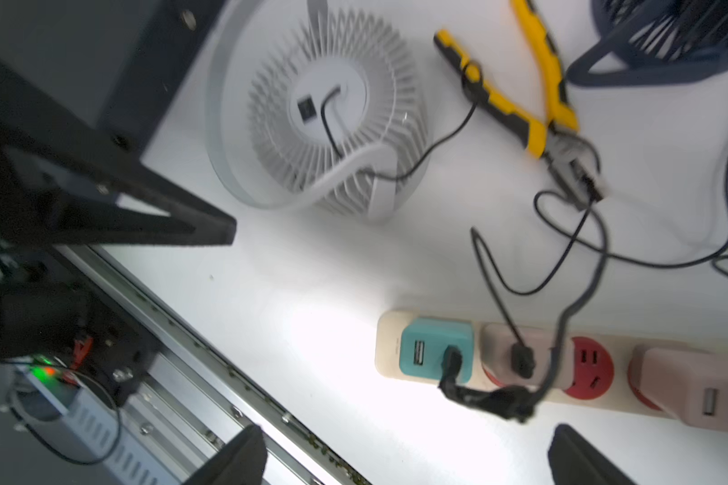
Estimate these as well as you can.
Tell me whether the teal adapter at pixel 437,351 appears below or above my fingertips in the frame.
The teal adapter at pixel 437,351 appears above the fingertips in the frame.
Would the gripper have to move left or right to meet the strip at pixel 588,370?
I'm going with right.
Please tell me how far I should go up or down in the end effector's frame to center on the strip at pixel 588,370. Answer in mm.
The up/down offset of the strip at pixel 588,370 from the tool axis, in the gripper's frame, is 53 millimetres down.
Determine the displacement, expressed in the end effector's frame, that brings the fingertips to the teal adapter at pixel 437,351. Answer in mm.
The fingertips will meet the teal adapter at pixel 437,351 after a gripper-frame move of 16 millimetres to the right, 26 millimetres down and 68 millimetres forward.
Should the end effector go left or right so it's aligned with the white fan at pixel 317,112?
I'm going with left.
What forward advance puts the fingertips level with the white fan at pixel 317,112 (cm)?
16.3 centimetres in the pointing direction.
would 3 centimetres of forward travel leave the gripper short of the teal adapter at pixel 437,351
Yes.
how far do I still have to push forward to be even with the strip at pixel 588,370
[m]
Around 0.083 metres to go.
